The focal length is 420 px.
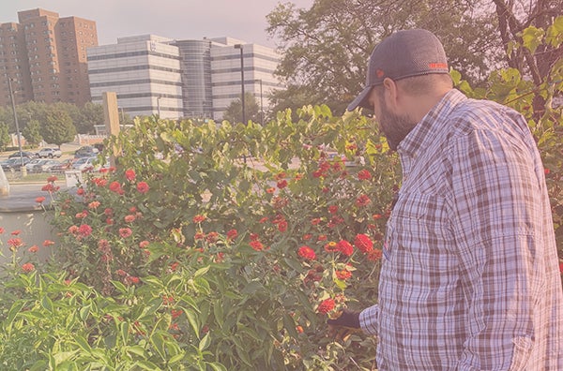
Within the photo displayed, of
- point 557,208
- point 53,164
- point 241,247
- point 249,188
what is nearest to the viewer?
point 241,247

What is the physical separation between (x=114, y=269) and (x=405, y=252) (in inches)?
122

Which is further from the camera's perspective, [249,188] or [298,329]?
[249,188]

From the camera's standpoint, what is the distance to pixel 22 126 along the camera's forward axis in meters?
66.8

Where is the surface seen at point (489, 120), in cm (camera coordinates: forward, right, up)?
(94, 46, 15)

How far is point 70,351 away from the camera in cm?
131

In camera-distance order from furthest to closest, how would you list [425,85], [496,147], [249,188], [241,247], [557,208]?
[249,188] > [557,208] > [241,247] > [425,85] > [496,147]

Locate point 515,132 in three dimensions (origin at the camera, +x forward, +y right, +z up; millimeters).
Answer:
(938, 517, 117)

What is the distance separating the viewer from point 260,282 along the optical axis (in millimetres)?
1903

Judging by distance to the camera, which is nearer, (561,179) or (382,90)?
(382,90)

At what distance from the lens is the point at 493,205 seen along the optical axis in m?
0.87

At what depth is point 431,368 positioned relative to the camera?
1063 millimetres

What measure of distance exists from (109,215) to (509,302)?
352cm

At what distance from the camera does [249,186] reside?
3436mm

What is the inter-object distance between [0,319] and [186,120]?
2.19m

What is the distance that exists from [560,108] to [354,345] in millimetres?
1871

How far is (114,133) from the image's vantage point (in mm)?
4488

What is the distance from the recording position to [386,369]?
4.05 ft

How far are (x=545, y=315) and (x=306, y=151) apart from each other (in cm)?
253

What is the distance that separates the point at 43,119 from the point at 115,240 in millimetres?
68202

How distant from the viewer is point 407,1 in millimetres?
7539

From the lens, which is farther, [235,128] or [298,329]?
[235,128]

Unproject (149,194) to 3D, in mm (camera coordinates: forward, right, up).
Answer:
(3582, -1113, -75)
